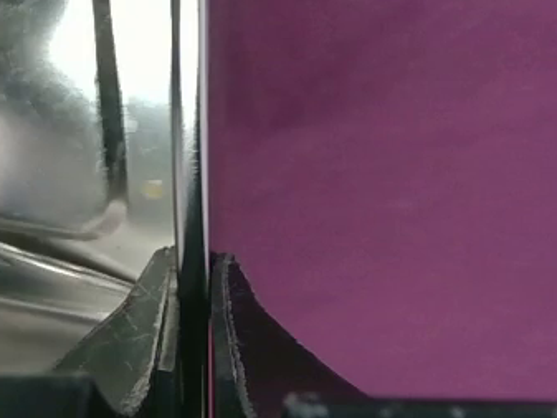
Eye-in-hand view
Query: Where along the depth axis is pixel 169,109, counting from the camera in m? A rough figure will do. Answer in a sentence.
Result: Its depth is about 0.15 m.
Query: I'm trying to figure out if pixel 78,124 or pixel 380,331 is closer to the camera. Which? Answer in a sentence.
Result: Pixel 78,124 is nearer the lens.
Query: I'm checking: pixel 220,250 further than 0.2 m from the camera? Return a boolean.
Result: true
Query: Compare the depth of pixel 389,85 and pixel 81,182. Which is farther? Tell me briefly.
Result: pixel 389,85
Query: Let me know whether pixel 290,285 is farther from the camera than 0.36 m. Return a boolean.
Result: false
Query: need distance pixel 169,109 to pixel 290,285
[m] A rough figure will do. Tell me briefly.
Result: Approximately 0.13 m.
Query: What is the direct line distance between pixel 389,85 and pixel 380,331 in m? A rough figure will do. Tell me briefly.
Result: Straight line: 0.10 m.
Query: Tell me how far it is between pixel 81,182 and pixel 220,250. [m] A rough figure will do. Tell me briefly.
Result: Just about 0.10 m.
